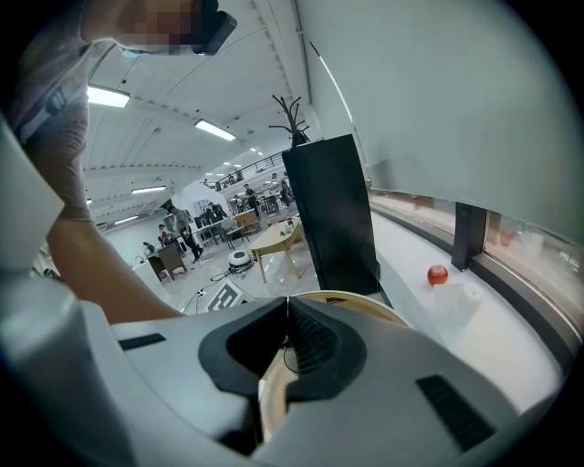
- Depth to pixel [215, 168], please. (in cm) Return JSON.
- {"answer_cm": 414.2}
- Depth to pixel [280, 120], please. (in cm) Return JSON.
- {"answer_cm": 339.0}
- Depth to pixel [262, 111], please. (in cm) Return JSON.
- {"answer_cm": 270.3}
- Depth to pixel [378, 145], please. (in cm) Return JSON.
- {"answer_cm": 73.9}
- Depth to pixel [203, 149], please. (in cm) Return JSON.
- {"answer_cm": 330.7}
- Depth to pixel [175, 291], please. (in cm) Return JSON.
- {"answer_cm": 211.6}
